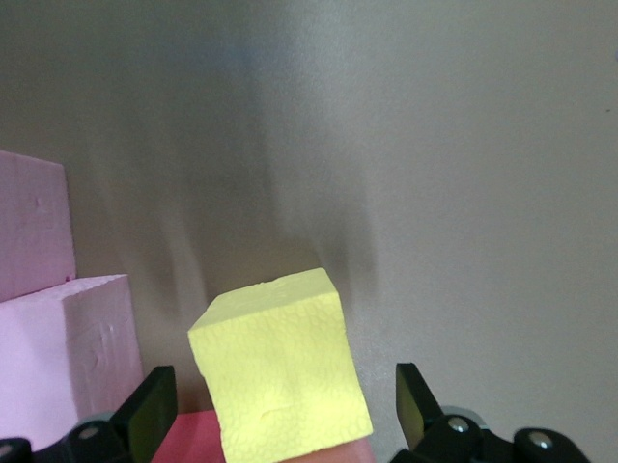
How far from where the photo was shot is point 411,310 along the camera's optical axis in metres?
0.21

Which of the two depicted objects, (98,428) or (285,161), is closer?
(98,428)

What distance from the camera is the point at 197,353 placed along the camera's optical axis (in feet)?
0.44

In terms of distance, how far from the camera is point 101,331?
16.4 centimetres

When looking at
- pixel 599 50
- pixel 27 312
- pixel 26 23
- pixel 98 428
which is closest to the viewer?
pixel 98 428

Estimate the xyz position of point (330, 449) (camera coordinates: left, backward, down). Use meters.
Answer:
(-0.010, -0.186, 0.108)

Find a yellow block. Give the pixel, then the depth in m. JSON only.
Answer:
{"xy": [280, 376], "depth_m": 0.137}

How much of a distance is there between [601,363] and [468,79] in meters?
0.18

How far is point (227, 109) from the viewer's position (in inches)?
7.71

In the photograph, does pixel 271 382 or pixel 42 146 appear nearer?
pixel 271 382

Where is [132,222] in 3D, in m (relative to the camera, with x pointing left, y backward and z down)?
(0.094, -0.196, -0.006)

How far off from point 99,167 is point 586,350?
0.29 meters

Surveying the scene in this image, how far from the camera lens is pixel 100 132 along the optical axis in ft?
0.63

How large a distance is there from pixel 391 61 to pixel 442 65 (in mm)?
28

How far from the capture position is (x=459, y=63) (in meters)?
0.20

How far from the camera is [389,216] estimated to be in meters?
0.21

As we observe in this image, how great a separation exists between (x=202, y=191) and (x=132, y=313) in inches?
2.96

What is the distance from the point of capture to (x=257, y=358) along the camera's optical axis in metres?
0.14
